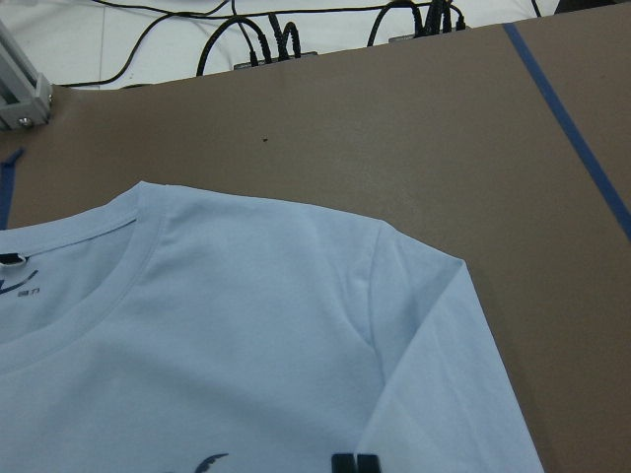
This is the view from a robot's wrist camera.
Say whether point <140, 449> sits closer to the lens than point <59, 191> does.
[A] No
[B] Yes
B
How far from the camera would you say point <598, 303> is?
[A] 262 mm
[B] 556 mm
A
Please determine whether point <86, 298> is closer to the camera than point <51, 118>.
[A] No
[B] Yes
B
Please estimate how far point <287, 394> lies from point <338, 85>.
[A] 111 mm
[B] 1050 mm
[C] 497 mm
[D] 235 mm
D
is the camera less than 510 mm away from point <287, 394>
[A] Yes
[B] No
A
